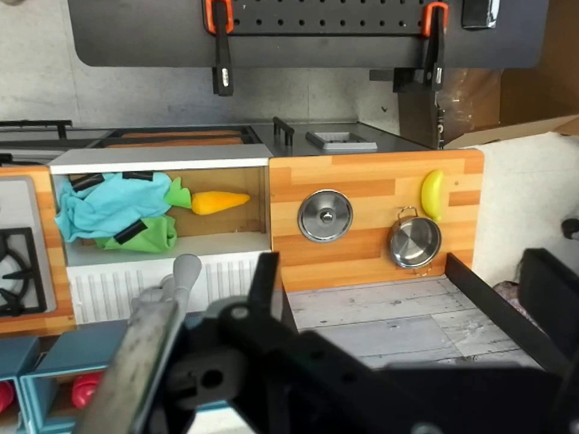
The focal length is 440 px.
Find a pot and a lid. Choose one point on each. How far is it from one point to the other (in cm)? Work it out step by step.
Pot: at (414, 235), depth ≈ 84.6 cm
Lid: at (325, 214), depth ≈ 78.4 cm
Gap in the image plane ≈ 17.4 cm
Depth gap = 84.6 - 78.4 = 6.2 cm
Straight-line distance = √(gap in the image plane² + depth gap²) = √(17.4² + 6.2²) = 18.5 cm
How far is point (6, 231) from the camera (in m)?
0.656
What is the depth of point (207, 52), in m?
0.536
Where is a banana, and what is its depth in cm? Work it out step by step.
Position in the image: (433, 181)
Edge pixels: (430, 217), (433, 170)
Size in the image = √((433 - 430)² + (217 - 170)²) = 47 px
Real size ≈ 8.7 cm
Distance from the camera = focal length × real size / size in the image = 440 × 8.7 / 47 = 81.4 cm
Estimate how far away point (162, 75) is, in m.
1.177
